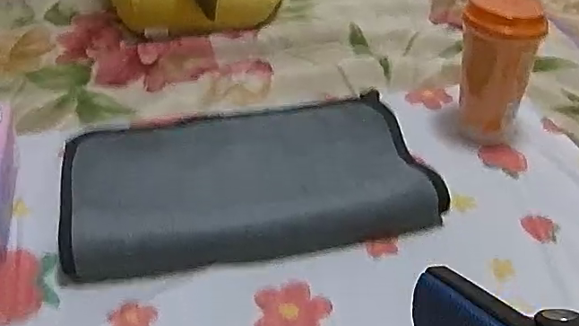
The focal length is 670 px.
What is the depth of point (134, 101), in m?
0.730
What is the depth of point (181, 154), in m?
0.585
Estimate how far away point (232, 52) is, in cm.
80.3
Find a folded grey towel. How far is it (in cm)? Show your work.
Position in the image: (243, 189)
Edges: (59, 213), (423, 162)
Span in pixels = √((423 - 59)² + (213 - 162)²) = 368 px
True span ≈ 30.5 cm
Distance = focal length × true span / span in pixels = 670 × 30.5 / 368 = 55.5 cm
